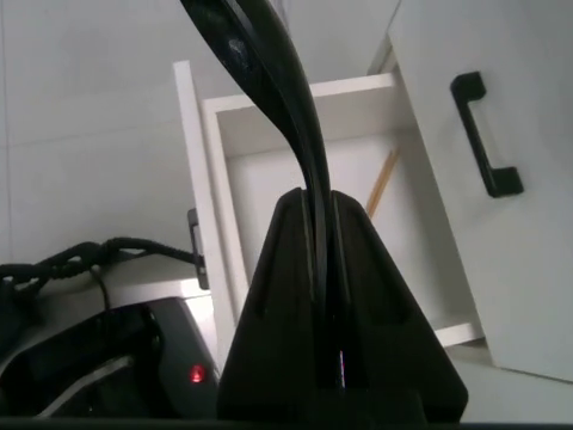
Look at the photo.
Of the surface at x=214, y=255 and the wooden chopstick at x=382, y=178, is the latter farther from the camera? yep
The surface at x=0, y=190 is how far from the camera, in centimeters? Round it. 97 cm
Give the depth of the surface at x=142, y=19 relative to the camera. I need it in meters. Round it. 1.08 m
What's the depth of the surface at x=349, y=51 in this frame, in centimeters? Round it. 59 cm
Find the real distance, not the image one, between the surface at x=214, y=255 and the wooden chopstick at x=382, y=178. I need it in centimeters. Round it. 32 cm
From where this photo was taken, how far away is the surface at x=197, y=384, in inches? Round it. 26 in
